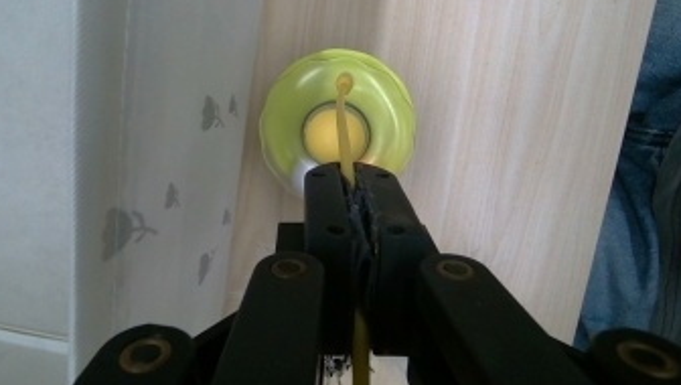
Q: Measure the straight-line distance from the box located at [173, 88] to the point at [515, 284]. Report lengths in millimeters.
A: approximately 272 mm
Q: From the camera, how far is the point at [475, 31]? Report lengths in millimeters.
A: approximately 300 mm
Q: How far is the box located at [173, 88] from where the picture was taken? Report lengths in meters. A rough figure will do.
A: approximately 0.18 m
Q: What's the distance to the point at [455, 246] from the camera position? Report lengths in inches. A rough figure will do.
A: approximately 13 in
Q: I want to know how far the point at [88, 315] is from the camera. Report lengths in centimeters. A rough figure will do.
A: approximately 14 cm
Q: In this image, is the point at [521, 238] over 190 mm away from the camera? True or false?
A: true
